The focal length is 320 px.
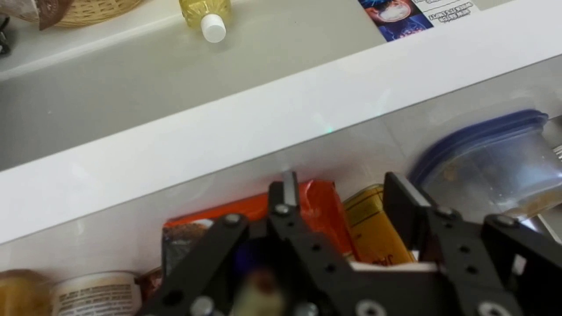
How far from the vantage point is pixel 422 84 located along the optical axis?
0.481ft

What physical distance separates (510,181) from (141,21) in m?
0.518

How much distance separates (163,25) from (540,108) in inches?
19.10

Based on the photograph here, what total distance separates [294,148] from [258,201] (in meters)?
0.039

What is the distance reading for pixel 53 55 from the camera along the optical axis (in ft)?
1.593

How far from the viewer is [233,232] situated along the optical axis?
0.363 ft

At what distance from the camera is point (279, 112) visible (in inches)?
5.91

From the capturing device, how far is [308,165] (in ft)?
0.532

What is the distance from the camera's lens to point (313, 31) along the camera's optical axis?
0.455 meters

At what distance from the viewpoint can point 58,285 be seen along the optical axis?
18.7cm

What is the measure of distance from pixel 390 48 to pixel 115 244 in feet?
0.565

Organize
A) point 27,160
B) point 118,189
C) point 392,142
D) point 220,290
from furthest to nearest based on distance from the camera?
point 27,160 > point 392,142 > point 118,189 > point 220,290

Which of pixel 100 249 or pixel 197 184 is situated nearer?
pixel 197 184

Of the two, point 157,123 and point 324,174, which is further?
point 324,174

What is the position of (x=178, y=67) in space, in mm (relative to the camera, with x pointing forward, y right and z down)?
(456, -144, -130)

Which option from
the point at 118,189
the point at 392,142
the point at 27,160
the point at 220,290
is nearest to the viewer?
the point at 220,290

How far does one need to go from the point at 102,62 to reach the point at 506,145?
507mm

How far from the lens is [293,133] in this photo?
14.5 cm

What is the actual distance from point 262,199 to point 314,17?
38.1cm

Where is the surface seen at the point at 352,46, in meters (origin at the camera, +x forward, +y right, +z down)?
(0.436, 0.096, -0.154)

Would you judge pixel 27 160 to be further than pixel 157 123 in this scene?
Yes

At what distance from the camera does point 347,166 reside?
0.176 metres

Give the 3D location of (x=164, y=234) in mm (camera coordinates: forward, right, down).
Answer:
(157, -57, 37)
